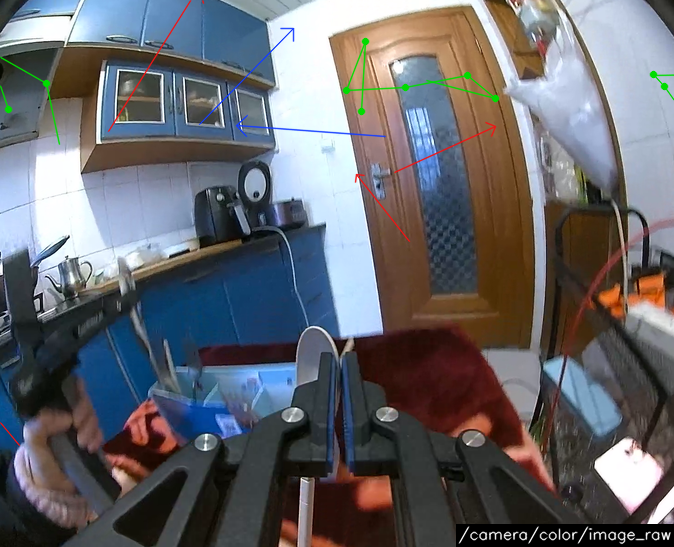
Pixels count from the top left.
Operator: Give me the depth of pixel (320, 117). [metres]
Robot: Approx. 1.43 metres.
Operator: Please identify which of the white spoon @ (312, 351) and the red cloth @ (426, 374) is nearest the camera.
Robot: The white spoon.
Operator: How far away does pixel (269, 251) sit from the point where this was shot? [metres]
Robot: Approx. 1.21 metres.
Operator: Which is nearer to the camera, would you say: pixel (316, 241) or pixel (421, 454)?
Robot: Pixel (421, 454).
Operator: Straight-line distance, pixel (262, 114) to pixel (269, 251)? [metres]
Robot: Approx. 0.93 metres.
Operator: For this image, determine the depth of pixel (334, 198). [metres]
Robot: Approx. 1.54 metres.
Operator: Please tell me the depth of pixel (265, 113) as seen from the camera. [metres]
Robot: Approx. 1.50 metres.
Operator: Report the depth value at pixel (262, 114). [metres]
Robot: Approx. 1.47 metres.
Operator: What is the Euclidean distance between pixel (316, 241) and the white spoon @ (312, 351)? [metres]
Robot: Approx. 1.43 metres.
